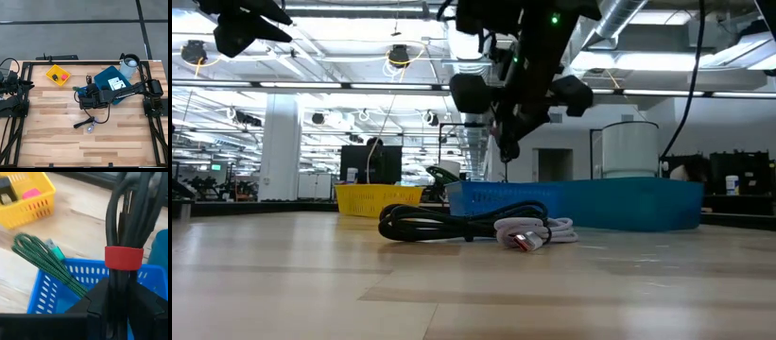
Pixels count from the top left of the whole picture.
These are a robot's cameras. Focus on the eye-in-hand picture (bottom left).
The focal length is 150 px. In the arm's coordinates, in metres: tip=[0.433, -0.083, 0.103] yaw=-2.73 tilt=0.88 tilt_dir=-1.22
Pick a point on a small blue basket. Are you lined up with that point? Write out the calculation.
Small blue basket: at (92, 279)
Where the gripper would land if lowered vertically: (116, 282)
Gap right in the image: about -0.019 m
Gap up in the image: about 0.042 m
Image right, in the arm's axes = (cos(yaw), sin(yaw)) = (cos(-2.73), sin(-2.73)) = (-0.916, -0.400)
Image up, in the arm's axes = (-sin(yaw), cos(yaw)) = (0.400, -0.916)
Move = gap right * image right + gap up * image up = -0.019 * (-0.916, -0.400) + 0.042 * (0.400, -0.916) = (0.034, -0.031) m
Goal = tip + move = (0.433, -0.083) + (0.034, -0.031) = (0.467, -0.114) m
Distance to move = sqrt(0.034^2 + (-0.031)^2) = 0.046 m
Lined up (within 0.02 m)? 0.046 >= 0.02, so no
